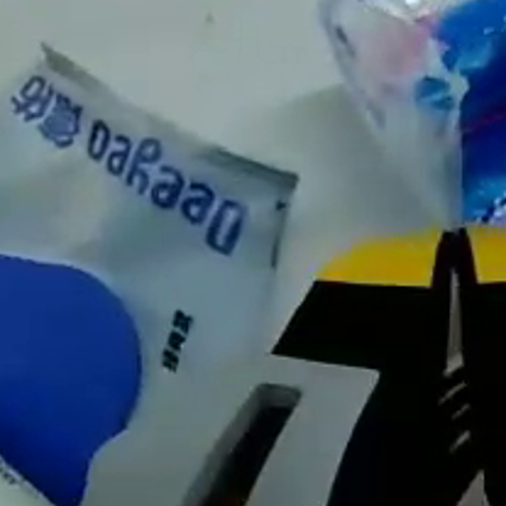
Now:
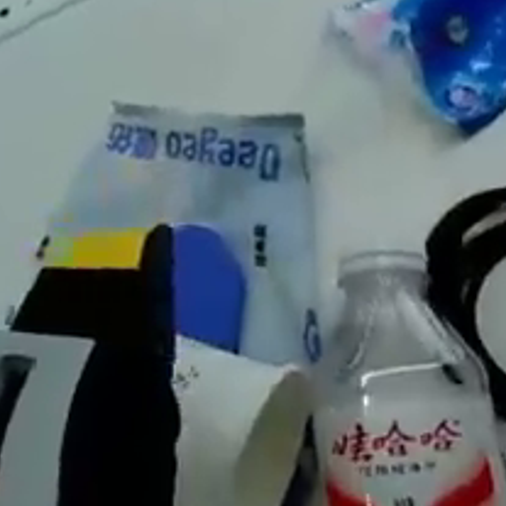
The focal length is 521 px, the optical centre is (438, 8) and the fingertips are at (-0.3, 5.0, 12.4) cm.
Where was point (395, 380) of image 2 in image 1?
out of view
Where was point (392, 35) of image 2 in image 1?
[426, 82]
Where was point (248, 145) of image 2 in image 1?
[201, 189]
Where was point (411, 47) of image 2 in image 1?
[457, 116]
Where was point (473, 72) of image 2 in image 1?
out of view
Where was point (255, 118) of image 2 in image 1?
[232, 157]
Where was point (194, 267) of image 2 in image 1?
[69, 335]
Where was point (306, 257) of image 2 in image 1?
[236, 382]
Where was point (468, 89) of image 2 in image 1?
out of view
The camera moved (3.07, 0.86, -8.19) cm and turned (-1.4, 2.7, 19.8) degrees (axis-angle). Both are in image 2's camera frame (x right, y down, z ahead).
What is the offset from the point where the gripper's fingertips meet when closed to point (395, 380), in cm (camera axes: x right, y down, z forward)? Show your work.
Same point in image 1: out of view, so can't triangulate
Depth by eye ≈ 11.7 cm
Right of the camera ≈ -1.2 cm
Down from the camera ≈ 10.3 cm
Offset = (right, down, depth) − fingertips = (-1.2, 10.3, 11.7) − (-0.3, 5.0, 12.4) = (-0.9, 5.3, -0.7) cm
Would the fingertips close on that exact spot? no
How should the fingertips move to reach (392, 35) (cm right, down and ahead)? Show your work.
Same point in image 1: (426, 82)
Lens distortion: small
Without the rotation = (426, 82) rotated by (1.4, -2.7, -19.8) degrees = (426, 73)
Parallax in y = 73 − 35 = 38 px
Pixels from centre = 73 − 8 = 65 px
Depth = (focal length × move down − pixels from centre × move ahead) ÷ parallax = (521 × 0.86 − 65 × (-8.19)) ÷ 38 = (448.06 − (-532.35)) ÷ 38 = 980.41 ÷ 38 = 25.8 cm
Right of the camera = (x − centre x) × depth ÷ focal length = (392 − 438) × 25.8 ÷ 521 = -2.3 cm
Down from the camera = (y − centre y) × depth ÷ focal length = (35 − 8) × 25.8 ÷ 521 = 1.3 cm
Offset = (right, down, depth) − fingertips = (-2.3, 1.3, 25.8) − (-0.3, 5.0, 12.4) = (-2.0, -3.7, 13.4) cm
Would the fingertips close on that exact spot? no
